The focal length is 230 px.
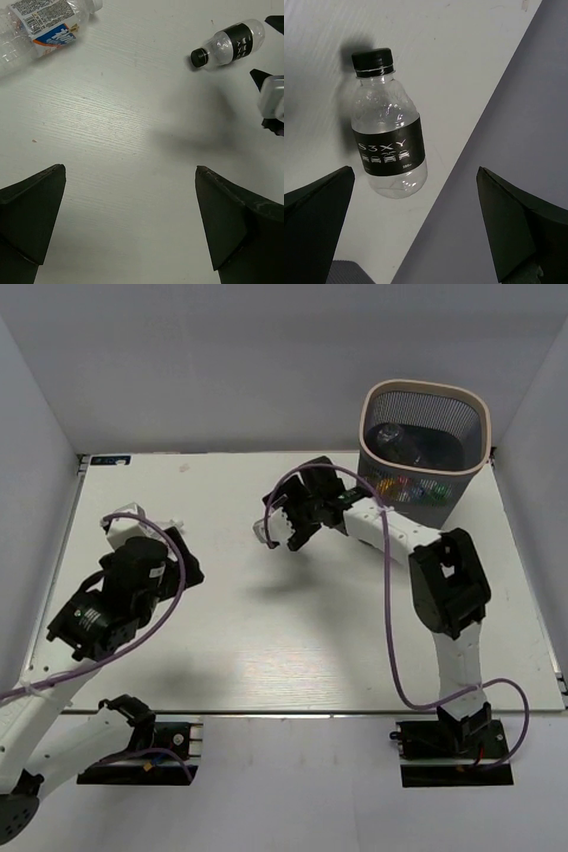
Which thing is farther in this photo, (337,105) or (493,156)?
(493,156)

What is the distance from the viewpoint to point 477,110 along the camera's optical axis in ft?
1.284

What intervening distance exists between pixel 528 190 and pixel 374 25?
0.331 metres

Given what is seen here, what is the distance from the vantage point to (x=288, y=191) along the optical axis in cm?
20.0

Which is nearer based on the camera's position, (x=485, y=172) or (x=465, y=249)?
(x=485, y=172)

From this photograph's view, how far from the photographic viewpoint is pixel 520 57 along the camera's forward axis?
41.9 centimetres

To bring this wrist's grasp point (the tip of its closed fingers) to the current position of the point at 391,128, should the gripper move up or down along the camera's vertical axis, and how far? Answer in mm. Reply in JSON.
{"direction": "up", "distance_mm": 29}

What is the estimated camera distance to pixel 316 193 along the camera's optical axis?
9.7cm

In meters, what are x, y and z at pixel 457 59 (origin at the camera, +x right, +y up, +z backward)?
(0.039, 0.103, -0.289)

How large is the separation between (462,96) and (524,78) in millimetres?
148

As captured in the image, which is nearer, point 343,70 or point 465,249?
point 343,70

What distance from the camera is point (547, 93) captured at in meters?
0.388

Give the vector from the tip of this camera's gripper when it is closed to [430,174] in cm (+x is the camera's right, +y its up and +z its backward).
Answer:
(1.4, -3.2, -21.9)

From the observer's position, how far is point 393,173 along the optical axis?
19.7 cm

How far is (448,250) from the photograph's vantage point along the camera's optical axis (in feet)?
1.403

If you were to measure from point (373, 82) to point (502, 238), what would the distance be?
0.462 feet

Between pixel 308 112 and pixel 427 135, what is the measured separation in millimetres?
164

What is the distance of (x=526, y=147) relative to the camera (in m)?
0.390

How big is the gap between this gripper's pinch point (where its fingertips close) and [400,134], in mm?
44

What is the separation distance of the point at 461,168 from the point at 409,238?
162 millimetres

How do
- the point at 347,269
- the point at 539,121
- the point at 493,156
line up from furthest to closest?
the point at 493,156, the point at 539,121, the point at 347,269

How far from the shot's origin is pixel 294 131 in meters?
0.181

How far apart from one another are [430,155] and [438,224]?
6.81 inches

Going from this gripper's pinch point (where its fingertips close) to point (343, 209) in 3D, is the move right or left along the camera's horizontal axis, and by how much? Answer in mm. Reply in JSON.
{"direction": "left", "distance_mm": 40}

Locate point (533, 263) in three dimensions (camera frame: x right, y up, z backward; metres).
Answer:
(0.035, -0.039, -0.073)

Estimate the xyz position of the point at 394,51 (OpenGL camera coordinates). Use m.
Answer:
(-0.029, 0.085, -0.217)

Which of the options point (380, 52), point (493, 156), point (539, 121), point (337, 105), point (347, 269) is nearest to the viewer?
point (380, 52)
